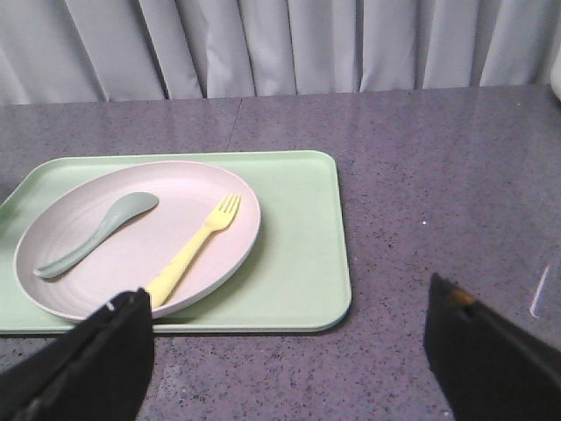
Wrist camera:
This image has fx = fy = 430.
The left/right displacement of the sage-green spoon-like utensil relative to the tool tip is one hundred fifty-nine millimetres to the left.
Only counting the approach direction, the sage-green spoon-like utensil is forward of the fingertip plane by three hundred twenty-seven millimetres.
